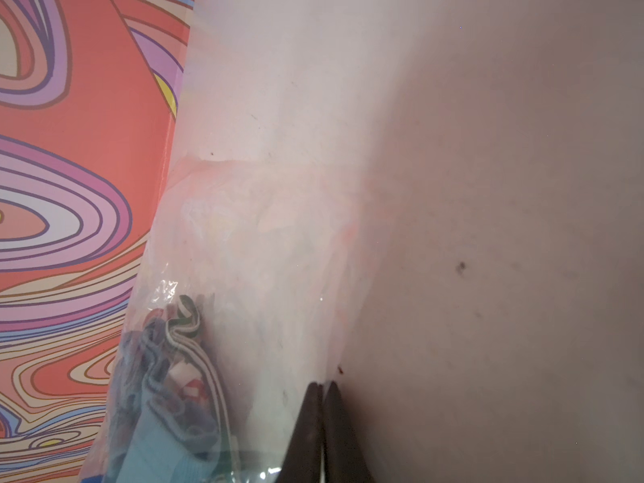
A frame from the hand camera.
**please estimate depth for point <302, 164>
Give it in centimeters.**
12.2 cm

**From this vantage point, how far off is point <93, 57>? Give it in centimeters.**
32.3 cm

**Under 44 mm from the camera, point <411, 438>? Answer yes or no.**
no

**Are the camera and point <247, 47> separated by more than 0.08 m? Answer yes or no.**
yes

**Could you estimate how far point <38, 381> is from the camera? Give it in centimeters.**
48.2 cm

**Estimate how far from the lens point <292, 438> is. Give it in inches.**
2.7 in

